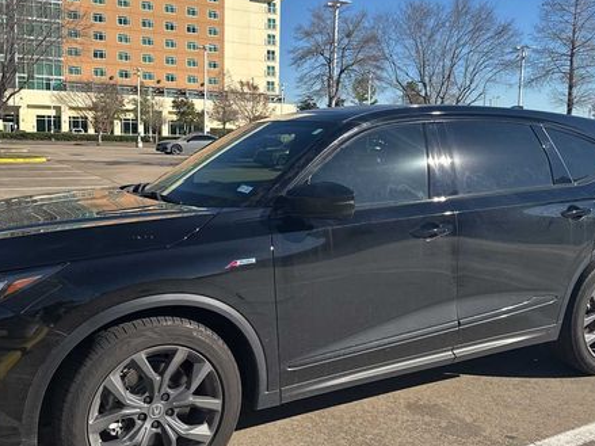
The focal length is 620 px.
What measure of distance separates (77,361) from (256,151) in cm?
160

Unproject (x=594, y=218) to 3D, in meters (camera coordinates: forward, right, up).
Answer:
(4.05, 1.92, 0.03)

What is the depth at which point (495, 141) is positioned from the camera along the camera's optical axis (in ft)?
12.7

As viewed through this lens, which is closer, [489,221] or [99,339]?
[99,339]

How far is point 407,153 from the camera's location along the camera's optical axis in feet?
11.6

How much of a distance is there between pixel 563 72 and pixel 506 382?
81.2ft

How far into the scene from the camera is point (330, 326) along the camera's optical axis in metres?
3.15

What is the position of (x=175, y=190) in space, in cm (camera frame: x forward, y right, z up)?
(360, -71, 19)

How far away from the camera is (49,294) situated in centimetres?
249

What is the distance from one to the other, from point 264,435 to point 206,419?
605 mm

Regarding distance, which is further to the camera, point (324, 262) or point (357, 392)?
point (357, 392)

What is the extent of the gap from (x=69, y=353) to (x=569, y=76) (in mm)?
26672

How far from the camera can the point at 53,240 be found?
8.65 ft

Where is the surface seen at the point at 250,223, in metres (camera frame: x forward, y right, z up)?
(2.95, -0.23, 0.00)

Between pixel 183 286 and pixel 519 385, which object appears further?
pixel 519 385

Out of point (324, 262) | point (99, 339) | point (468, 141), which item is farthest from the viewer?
point (468, 141)

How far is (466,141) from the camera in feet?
12.4

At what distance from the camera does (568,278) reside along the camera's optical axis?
4.00 meters

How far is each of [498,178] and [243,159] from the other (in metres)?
1.56

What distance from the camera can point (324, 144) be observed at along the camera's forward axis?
10.9 feet

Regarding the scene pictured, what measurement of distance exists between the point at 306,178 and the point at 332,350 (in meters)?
0.89

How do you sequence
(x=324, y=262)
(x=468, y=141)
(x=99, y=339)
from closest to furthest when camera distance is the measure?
1. (x=99, y=339)
2. (x=324, y=262)
3. (x=468, y=141)

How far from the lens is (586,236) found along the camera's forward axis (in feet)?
13.2
